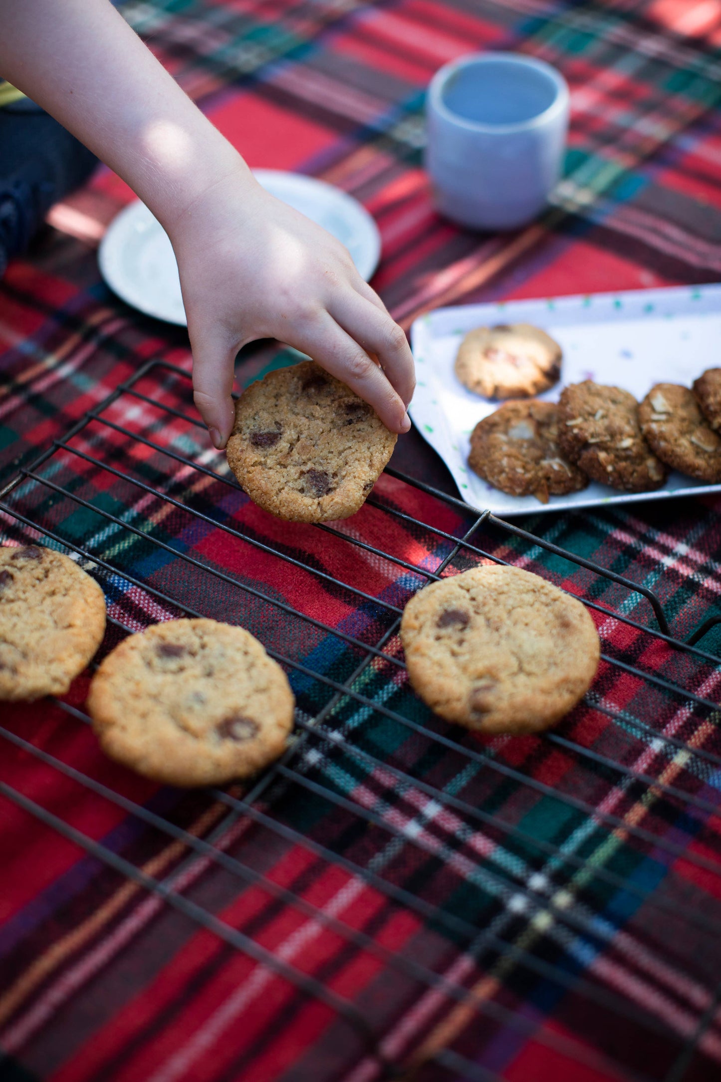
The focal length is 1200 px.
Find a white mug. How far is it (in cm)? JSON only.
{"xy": [496, 137], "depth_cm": 62.6}
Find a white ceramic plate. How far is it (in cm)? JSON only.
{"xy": [156, 258], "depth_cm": 65.9}
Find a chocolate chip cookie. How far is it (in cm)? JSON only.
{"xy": [191, 703], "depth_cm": 44.5}
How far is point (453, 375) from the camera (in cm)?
59.5
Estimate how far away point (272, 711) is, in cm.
44.7
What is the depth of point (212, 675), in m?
0.455
